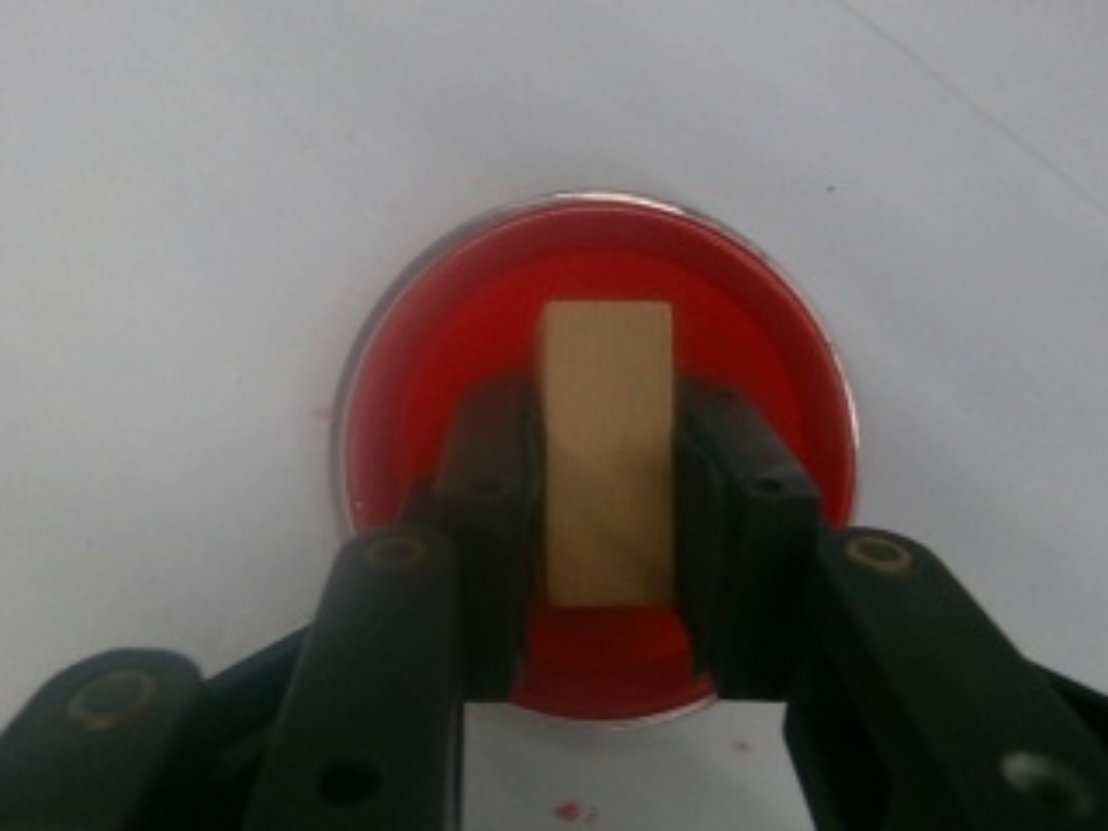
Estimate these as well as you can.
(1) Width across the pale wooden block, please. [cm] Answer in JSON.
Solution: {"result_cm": 1.2}
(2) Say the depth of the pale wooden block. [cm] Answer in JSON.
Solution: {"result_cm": 7.4}
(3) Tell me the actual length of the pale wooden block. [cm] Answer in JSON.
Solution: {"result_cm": 3.0}
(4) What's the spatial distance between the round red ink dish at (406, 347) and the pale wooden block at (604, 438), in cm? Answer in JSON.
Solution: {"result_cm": 4.4}
